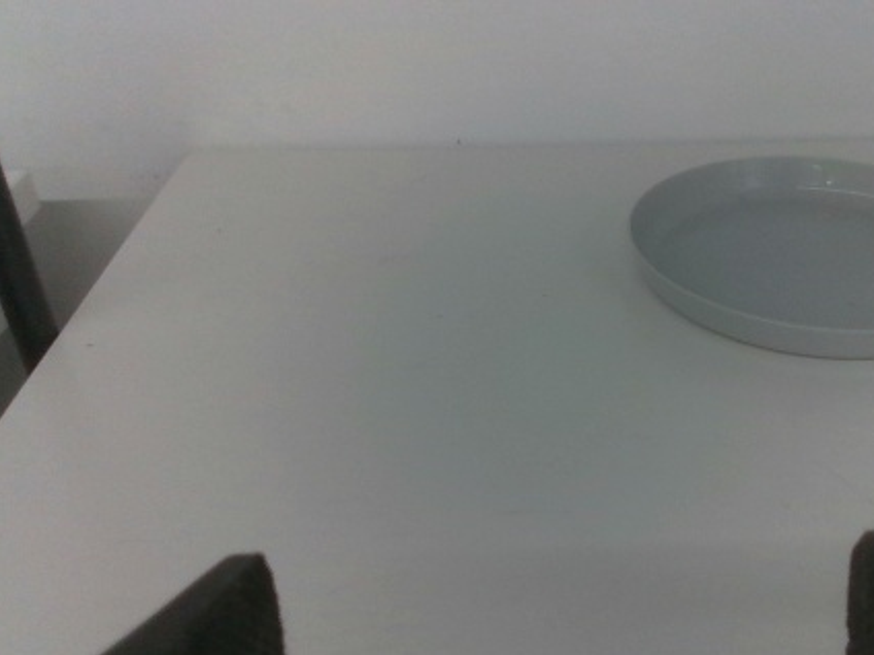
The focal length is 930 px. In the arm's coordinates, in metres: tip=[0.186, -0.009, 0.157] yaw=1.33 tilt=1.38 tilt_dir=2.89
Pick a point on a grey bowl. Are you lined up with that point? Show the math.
Grey bowl: at (827, 258)
Where the gripper would land if it went straight down: below the image
Offset right in the image ≈ 0.150 m
Offset up in the image ≈ 0.352 m
Image right, in the arm's axes = (cos(yaw), sin(yaw)) = (cos(1.33), sin(1.33)) = (0.238, 0.971)
Image up, in the arm's axes = (-sin(yaw), cos(yaw)) = (-0.971, 0.238)
Move = offset right × image right + offset up × image up = 0.150 × (0.238, 0.971) + 0.352 × (-0.971, 0.238) = (-0.306, 0.229) m
Target = tip + move = (0.186, -0.009) + (-0.306, 0.229) = (-0.120, 0.220) m
Length of the move = √((-0.306)² + 0.229²) = 0.382 m
Lined up (within 0.02 m)? 0.382 ≥ 0.02, so no
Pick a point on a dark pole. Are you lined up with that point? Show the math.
Dark pole: at (3, 274)
Where the gripper would land if it went straight down: below the image
Offset right in the image ≈ -0.239 m
Offset up in the image ≈ 0.298 m
Image right, in the arm's axes = (cos(yaw), sin(yaw)) = (cos(1.33), sin(1.33)) = (0.238, 0.971)
Image up, in the arm's axes = (-sin(yaw), cos(yaw)) = (-0.971, 0.238)
Move = offset right × image right + offset up × image up = -0.239 × (0.238, 0.971) + 0.298 × (-0.971, 0.238) = (-0.346, -0.161) m
Target = tip + move = (0.186, -0.009) + (-0.346, -0.161) = (-0.160, -0.170) m
Length of the move = √((-0.346)² + (-0.161)²) = 0.382 m
Lined up (within 0.02 m)? 0.382 ≥ 0.02, so no
